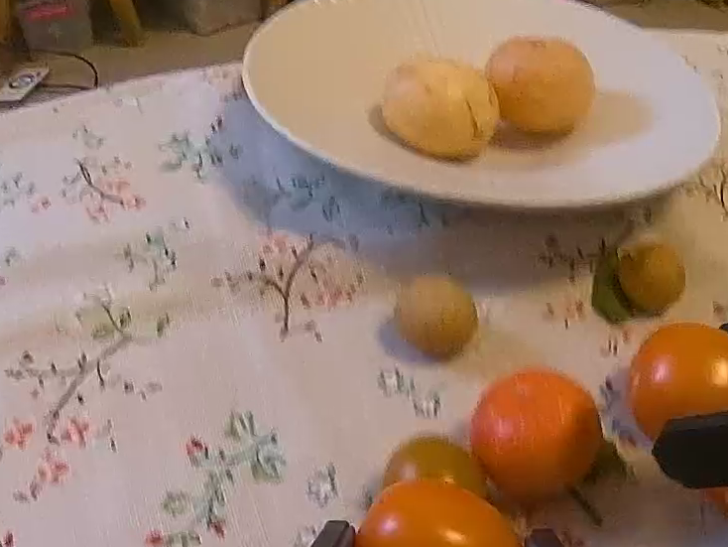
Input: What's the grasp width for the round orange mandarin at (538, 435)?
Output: 3.8 centimeters
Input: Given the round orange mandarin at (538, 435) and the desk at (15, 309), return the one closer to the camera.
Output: the round orange mandarin
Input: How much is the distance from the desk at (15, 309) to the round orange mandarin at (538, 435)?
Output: 19.2 centimeters
